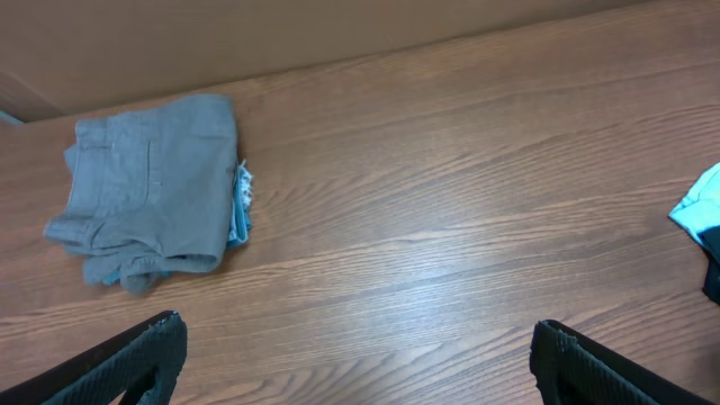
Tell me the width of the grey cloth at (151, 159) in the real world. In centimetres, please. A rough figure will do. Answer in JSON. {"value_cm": 24}
